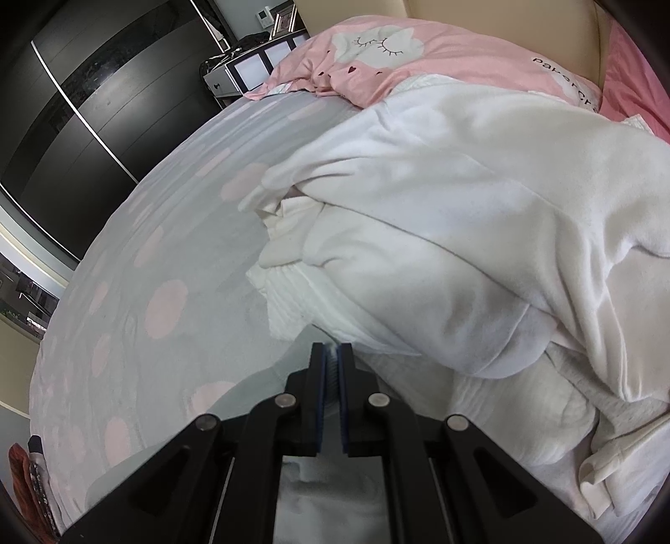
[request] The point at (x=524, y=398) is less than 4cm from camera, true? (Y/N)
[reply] N
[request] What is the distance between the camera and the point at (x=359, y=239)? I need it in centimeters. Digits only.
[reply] 14.3
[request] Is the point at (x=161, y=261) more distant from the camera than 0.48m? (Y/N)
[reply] N
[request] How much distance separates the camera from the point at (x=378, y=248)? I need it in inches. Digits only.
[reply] 5.4
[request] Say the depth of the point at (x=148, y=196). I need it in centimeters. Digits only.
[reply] 45.5
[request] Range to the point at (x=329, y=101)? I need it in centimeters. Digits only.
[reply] 35.7
